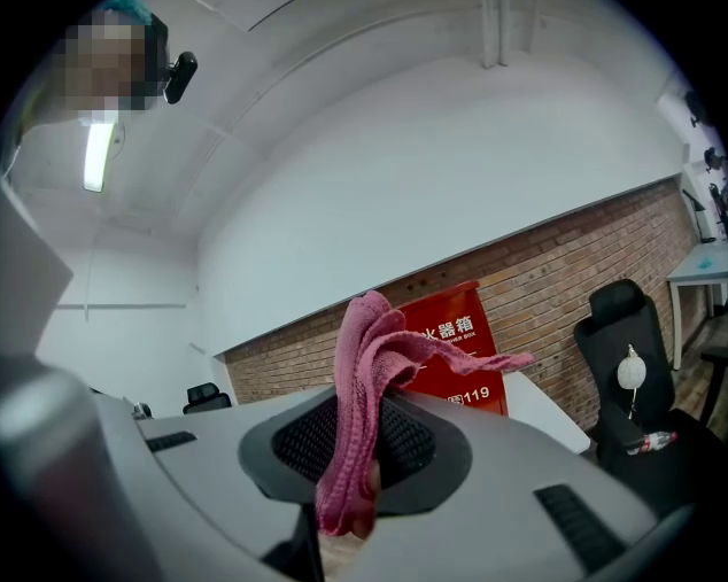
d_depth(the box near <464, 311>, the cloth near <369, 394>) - 17.0 inches.
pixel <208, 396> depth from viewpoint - 49.1 inches.
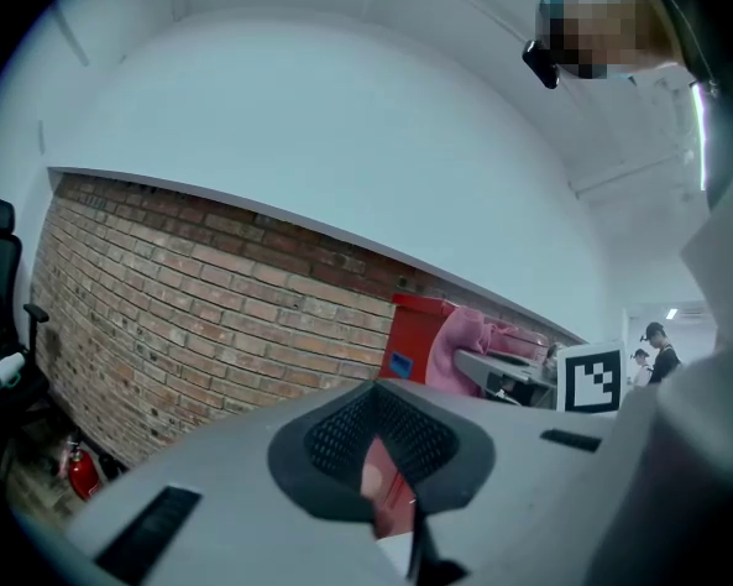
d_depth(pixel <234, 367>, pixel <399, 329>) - 5.5 inches.
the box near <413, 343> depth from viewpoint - 12.8 inches.
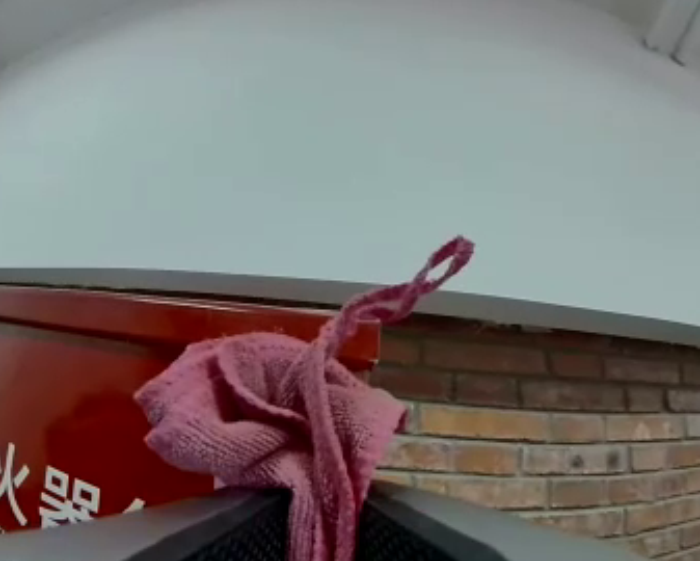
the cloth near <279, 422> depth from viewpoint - 3.5 inches.
